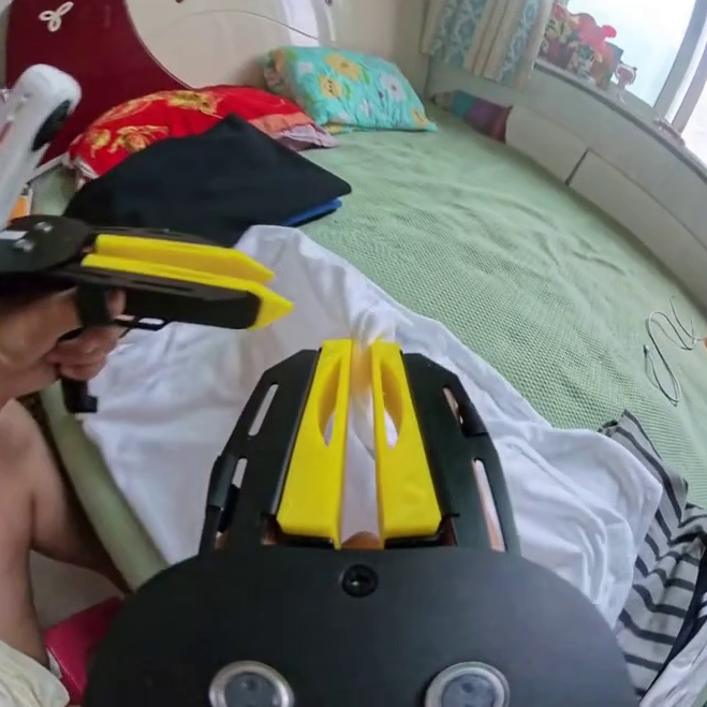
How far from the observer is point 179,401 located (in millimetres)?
234

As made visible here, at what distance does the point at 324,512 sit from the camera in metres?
0.062

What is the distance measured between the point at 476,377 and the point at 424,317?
0.084m

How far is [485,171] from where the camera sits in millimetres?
683

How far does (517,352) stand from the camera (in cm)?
32.4

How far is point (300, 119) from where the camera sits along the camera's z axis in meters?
0.540

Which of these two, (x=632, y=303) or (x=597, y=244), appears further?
(x=597, y=244)

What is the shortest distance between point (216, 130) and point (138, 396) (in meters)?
0.408

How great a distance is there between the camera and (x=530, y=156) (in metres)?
0.920

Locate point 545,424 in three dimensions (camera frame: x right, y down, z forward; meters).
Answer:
(0.199, 0.074, 0.267)

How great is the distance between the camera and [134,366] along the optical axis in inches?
9.42

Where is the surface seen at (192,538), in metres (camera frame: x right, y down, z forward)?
(-0.127, 0.143, 0.189)

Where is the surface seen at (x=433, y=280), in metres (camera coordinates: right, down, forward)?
(0.102, -0.093, 0.366)

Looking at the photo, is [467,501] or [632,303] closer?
[467,501]

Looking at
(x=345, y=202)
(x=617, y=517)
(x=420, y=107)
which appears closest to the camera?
(x=617, y=517)

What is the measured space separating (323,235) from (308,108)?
45.7 cm

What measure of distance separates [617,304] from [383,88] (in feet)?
2.762

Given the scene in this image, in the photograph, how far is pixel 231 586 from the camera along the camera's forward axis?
0.043 m

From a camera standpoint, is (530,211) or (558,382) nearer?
(558,382)

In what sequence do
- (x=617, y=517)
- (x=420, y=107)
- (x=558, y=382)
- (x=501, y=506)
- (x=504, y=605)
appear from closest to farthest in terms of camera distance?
(x=504, y=605) < (x=501, y=506) < (x=617, y=517) < (x=558, y=382) < (x=420, y=107)

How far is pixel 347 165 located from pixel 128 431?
0.590m

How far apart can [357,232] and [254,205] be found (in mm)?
148

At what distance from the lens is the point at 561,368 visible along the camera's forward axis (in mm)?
318
